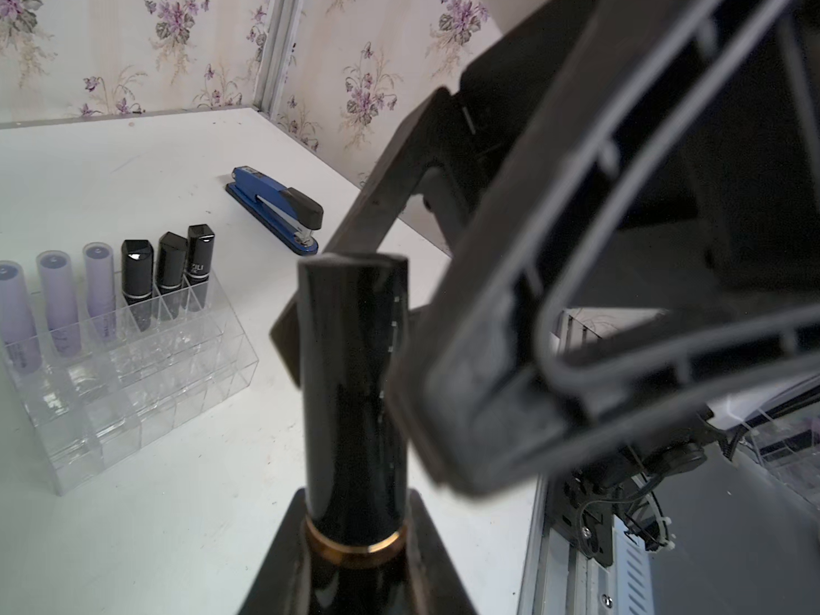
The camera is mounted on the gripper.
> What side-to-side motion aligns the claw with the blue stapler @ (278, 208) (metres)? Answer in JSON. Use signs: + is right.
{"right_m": -0.108}
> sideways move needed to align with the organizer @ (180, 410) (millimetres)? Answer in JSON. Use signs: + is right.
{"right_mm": -144}
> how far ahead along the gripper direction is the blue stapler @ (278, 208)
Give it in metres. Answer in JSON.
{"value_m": 0.429}
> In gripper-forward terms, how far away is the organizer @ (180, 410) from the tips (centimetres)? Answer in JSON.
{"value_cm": 16.6}
